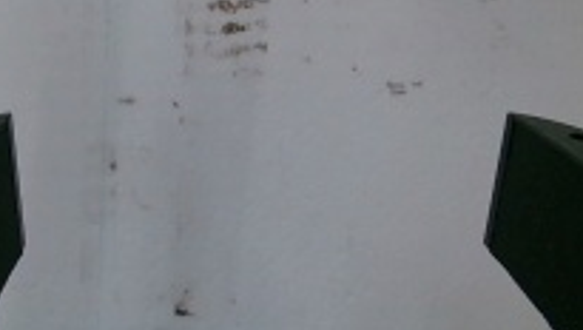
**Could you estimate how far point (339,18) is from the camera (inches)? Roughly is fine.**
11 in

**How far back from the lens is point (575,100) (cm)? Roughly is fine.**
30 cm

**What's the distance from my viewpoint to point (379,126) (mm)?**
296 mm

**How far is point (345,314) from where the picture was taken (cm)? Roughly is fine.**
30 cm

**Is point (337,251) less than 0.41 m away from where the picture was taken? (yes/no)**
yes

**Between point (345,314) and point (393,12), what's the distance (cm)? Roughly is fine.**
14 cm

